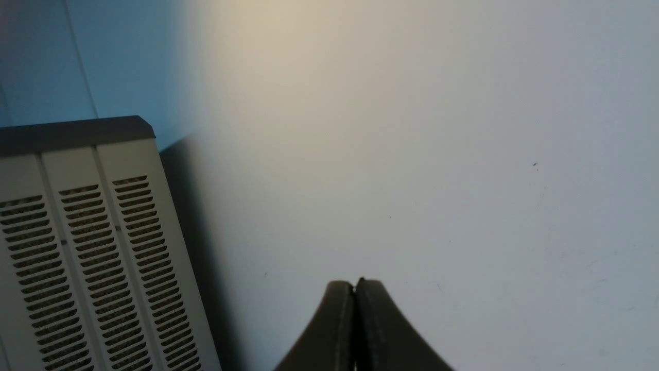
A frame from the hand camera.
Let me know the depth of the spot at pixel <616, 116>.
Its depth is about 53.9 cm.

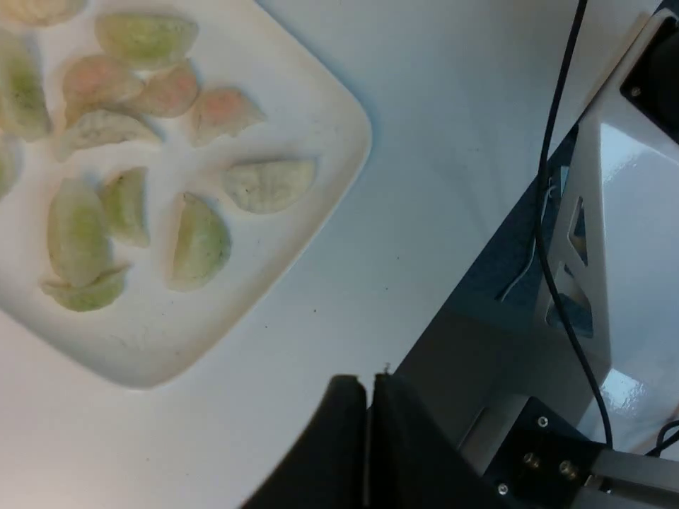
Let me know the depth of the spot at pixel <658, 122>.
Its depth is about 47.1 cm.

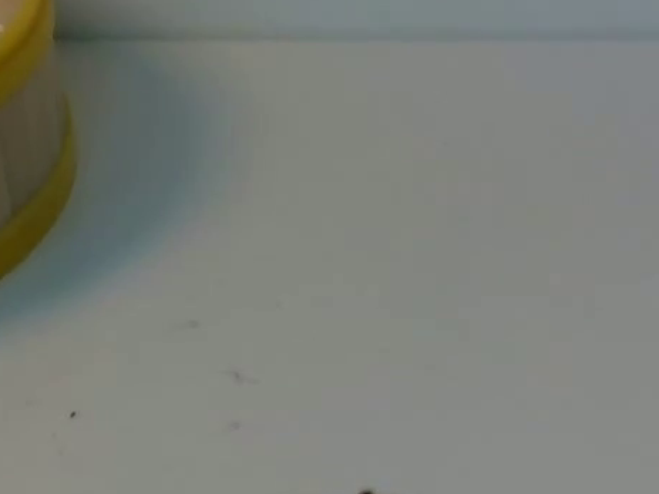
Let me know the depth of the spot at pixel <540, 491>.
Its depth is about 34.1 cm.

